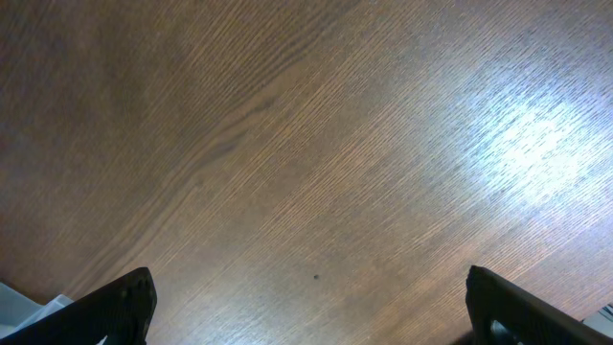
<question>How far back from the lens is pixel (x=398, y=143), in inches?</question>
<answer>10.2</answer>
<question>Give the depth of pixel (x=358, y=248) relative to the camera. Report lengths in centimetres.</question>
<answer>29.5</answer>
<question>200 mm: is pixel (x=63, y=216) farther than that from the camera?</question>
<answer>Yes</answer>
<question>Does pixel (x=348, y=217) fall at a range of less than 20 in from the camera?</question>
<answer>Yes</answer>
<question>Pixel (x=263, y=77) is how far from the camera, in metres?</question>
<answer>0.246</answer>
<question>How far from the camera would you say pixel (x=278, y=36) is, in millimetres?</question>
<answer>236</answer>
